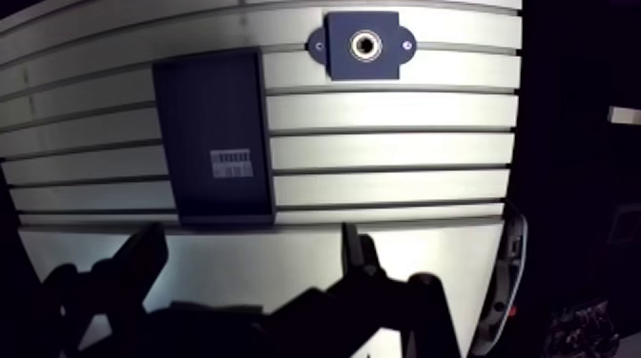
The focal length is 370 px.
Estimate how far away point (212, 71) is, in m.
0.389
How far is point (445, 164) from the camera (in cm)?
44.1
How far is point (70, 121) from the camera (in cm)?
42.2
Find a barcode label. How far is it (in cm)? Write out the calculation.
Location: (230, 161)
Edge pixels: (230, 149), (232, 177)
Size in the image = √((232 - 230)² + (177 - 149)²) = 28 px
True size ≈ 3.5 cm
Depth = focal length · true size / size in the image = 370 · 3.5 / 28 = 46.2 cm
